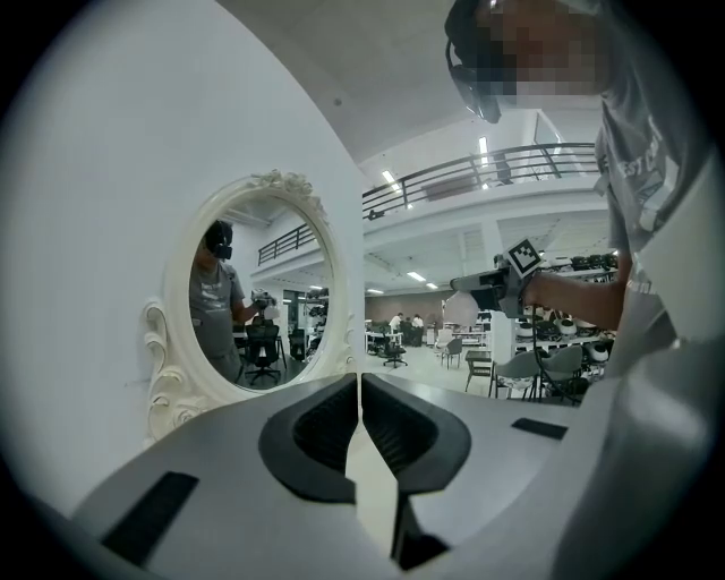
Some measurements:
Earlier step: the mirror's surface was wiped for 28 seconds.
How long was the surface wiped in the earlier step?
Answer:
It was wiped for 28 seconds.
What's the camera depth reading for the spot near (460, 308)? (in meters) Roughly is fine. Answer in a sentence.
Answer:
In this image, the depth of the spot near (460, 308) is roughly 0.3 m.
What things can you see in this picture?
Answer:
There is a gripper, an ornate oval mirror, a person in a grey shirt, a square black-and-white marker, chairs, tables, a balcony railing and ceiling lights.
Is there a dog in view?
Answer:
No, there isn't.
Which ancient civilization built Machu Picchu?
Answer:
Machu Picchu was built by the Inca.
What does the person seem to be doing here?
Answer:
Someone wearing a headset seems to be operating hand-held grippers near a wall, though the exact task isn't clear.
